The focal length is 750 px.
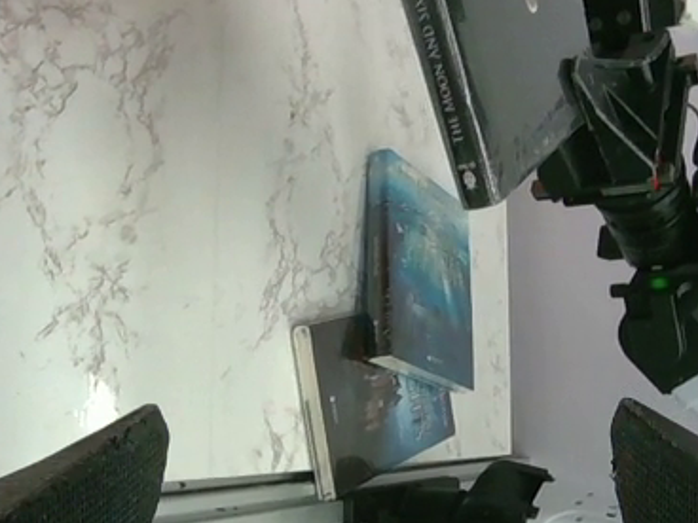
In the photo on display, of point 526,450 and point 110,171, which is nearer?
point 110,171

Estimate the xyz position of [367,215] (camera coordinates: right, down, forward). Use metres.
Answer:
(0.019, -0.045, 0.744)

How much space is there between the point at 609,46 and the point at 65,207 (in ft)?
1.171

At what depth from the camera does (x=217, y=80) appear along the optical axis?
606 millimetres

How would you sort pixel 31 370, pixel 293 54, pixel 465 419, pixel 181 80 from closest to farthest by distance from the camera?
pixel 31 370 < pixel 181 80 < pixel 293 54 < pixel 465 419

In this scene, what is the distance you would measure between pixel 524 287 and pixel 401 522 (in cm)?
42.5

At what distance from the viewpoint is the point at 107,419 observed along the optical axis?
48.4 centimetres

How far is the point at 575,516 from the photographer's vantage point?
0.595 metres

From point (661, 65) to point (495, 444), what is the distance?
0.600m

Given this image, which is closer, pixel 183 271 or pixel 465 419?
pixel 183 271

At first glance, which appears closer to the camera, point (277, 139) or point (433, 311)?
point (277, 139)

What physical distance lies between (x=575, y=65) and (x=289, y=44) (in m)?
0.388

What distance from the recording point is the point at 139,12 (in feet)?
1.813

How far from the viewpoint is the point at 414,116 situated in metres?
0.844

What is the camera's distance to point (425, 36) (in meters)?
0.263

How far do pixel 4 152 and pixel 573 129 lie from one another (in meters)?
0.327

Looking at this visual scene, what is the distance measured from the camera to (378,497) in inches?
26.54

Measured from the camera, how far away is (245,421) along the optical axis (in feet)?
1.903

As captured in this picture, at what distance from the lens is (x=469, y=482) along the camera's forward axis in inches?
33.17

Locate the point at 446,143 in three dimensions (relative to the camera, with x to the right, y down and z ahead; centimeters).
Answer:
(3.6, -4.3, 27.6)

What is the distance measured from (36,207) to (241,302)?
17.7 cm

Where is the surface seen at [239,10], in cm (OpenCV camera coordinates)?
(-8.9, -20.6, 63.7)

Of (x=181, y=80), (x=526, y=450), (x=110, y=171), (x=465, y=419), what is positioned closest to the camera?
(x=110, y=171)
